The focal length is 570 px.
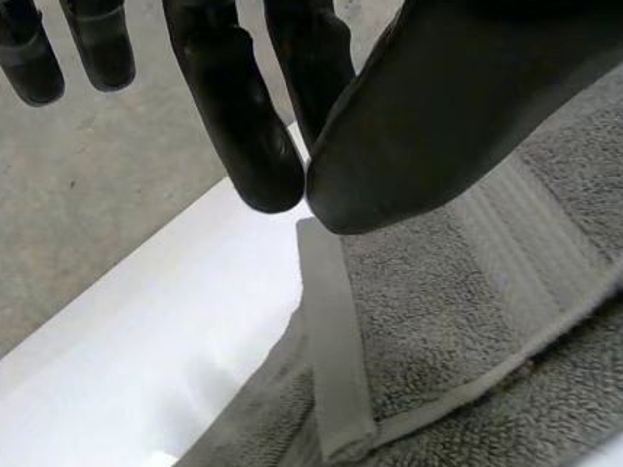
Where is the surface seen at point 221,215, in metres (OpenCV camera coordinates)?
(-0.091, -0.018, 0.573)

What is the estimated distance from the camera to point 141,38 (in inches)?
24.74

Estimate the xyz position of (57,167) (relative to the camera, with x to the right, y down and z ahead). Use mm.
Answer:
(-273, -71, 599)

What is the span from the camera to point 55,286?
61.0 cm

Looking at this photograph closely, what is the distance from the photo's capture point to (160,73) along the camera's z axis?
64.2 centimetres

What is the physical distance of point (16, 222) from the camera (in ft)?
1.92

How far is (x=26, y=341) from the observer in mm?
586

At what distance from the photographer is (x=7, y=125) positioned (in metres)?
0.57

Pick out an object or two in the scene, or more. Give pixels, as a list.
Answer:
- towel [513,335]

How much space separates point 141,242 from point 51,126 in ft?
0.52

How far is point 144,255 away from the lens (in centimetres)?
60.7

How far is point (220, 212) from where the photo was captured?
1.922 feet
